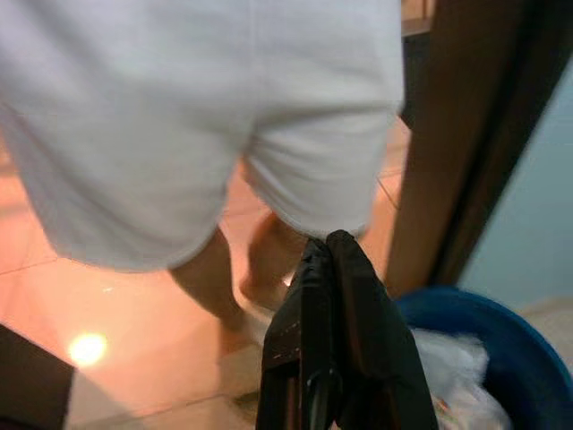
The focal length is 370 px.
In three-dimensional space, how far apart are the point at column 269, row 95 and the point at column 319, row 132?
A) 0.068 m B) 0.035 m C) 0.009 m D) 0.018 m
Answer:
A)
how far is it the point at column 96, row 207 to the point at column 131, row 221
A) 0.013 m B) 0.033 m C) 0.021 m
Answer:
B)
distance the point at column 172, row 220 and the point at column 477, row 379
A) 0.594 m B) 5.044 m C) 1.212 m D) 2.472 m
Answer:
A)
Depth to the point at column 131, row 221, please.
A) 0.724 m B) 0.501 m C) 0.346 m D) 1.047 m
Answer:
C)
